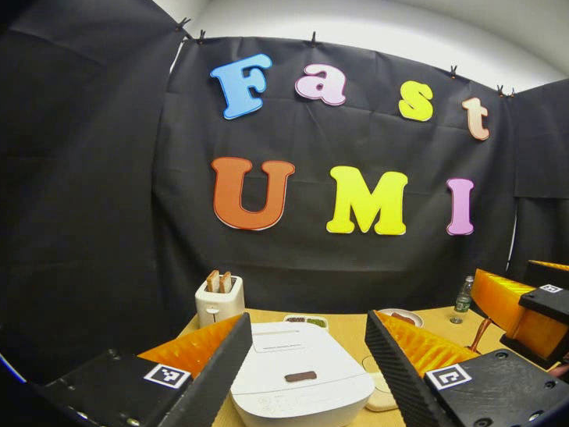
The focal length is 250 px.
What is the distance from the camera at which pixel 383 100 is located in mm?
875

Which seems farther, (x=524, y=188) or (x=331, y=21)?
(x=331, y=21)

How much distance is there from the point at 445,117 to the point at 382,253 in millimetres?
740

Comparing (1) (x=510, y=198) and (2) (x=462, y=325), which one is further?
(1) (x=510, y=198)

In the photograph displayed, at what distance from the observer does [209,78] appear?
0.87 m

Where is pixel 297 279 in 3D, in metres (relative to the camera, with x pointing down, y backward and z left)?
(0.283, -0.908, -0.045)

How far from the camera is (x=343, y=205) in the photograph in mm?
911

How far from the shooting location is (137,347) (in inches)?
26.92

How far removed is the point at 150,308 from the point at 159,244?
0.935 ft

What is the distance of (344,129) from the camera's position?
2.942 ft

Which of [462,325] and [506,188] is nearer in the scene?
[462,325]

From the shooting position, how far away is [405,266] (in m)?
0.90

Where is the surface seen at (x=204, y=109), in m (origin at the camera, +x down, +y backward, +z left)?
(-0.459, -0.876, 0.332)

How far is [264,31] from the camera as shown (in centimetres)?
89.8

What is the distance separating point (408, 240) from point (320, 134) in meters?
0.59

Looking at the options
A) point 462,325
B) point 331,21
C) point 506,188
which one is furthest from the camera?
point 331,21

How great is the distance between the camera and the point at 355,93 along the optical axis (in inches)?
34.69

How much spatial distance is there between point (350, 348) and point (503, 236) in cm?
92.8

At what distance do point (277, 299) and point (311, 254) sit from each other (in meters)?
0.24

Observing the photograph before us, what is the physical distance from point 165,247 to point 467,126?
1.41 metres

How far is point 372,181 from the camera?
90.3cm

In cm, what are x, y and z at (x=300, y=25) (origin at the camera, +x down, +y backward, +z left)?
(-104.5, -88.9, -3.4)

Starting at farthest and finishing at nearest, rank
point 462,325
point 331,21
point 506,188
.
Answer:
1. point 331,21
2. point 506,188
3. point 462,325
